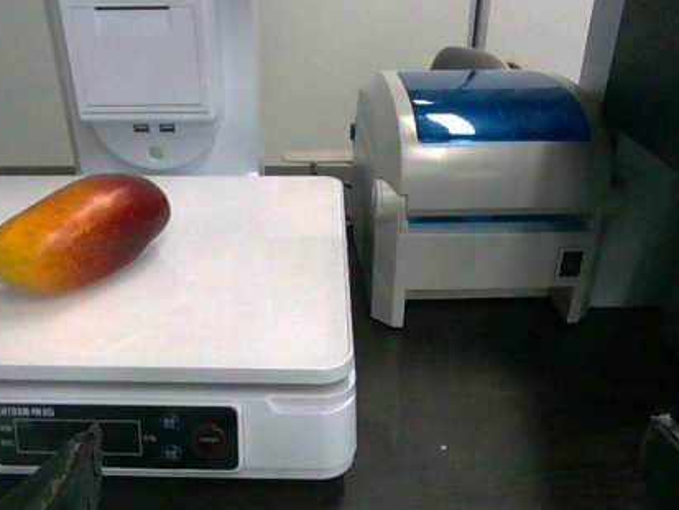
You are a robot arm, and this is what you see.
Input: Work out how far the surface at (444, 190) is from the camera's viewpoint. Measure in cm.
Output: 48.2 cm
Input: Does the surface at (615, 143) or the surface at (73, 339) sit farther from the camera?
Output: the surface at (615, 143)
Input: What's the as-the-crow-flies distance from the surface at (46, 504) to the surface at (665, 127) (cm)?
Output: 42.3 cm
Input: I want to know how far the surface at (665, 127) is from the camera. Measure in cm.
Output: 41.6 cm
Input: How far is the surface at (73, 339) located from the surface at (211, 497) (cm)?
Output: 11.8 cm
